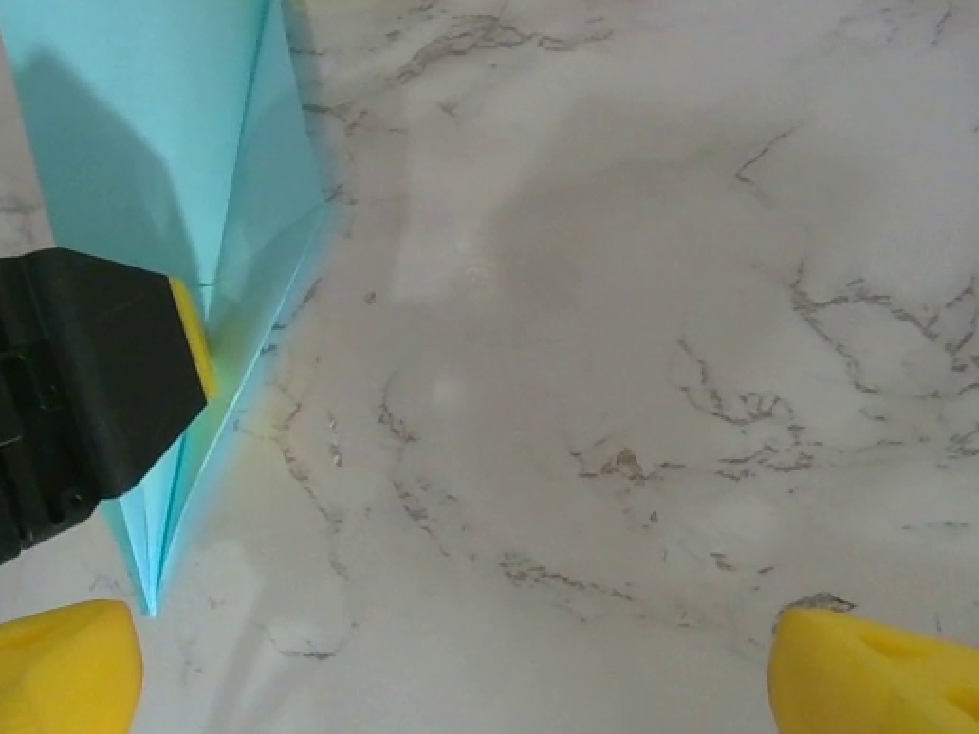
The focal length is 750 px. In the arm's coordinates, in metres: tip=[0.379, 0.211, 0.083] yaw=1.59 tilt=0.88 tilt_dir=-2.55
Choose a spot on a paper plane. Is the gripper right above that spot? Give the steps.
Paper plane: at (179, 179)
Going straight down, the gripper lands at: (645, 617)
Offset right in the image: about -0.132 m
Offset up in the image: about 0.125 m
Image right, in the arm's axes = (cos(yaw), sin(yaw)) = (cos(1.59), sin(1.59)) = (-0.019, 1.000)
Image up, in the arm's axes = (-sin(yaw), cos(yaw)) = (-1.000, -0.019)
Move = offset right * image right + offset up * image up = -0.132 * (-0.019, 1.000) + 0.125 * (-1.000, -0.019) = (-0.122, -0.134) m
Target = tip + move = (0.379, 0.211) + (-0.122, -0.134) = (0.257, 0.077) m
Distance to move = sqrt((-0.122)^2 + (-0.134)^2) = 0.181 m
Lined up (within 0.02 m)? 0.181 >= 0.02, so no
